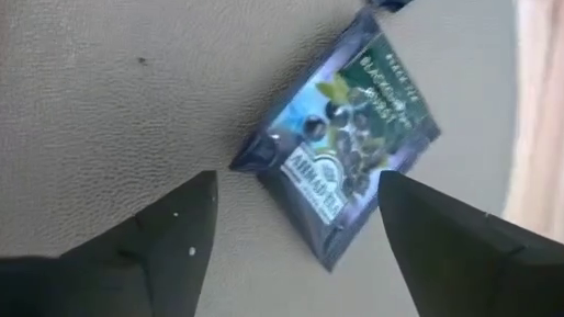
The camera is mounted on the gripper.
Q: Relative to the hand, does the dark navy tea sachet at [351, 128] fall on the left or right?
A: Right
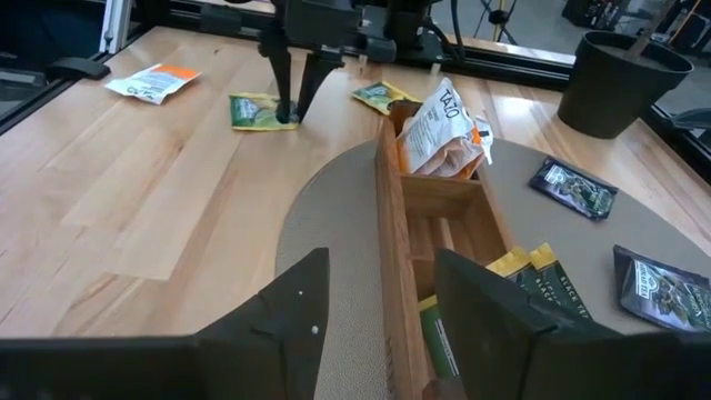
Q: Relative to the hand, does the wooden tray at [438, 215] fall on the left or right?
A: Right
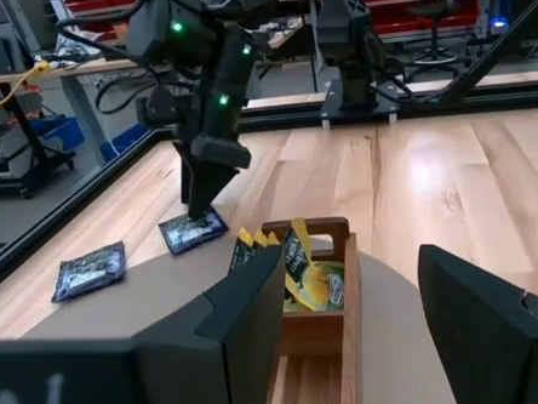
Q: Relative to the hand, does the wooden tray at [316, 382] fall on the left or right?
A: Left
